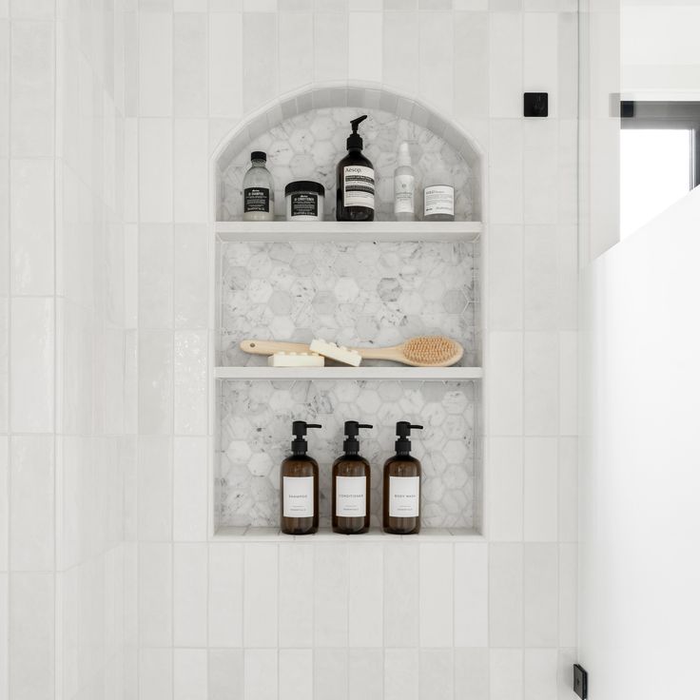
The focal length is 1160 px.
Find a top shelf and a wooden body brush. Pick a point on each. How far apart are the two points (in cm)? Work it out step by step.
Top shelf: pixel (349, 232), depth ≈ 217.4 cm
Wooden body brush: pixel (397, 353), depth ≈ 221.5 cm
Offset in the image plane ≈ 24.3 cm
Depth offset = 221.5 − 217.4 = 4.1 cm
Straight-line distance = √(offset in the image plane² + depth offset²) = √(24.3² + 4.1²) = 24.6 cm
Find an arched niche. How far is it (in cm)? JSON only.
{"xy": [322, 144], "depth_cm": 227.2}
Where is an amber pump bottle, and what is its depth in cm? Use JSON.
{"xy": [300, 486], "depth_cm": 215.6}
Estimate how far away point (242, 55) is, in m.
2.187
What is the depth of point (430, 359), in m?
2.192
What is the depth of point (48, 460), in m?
1.832
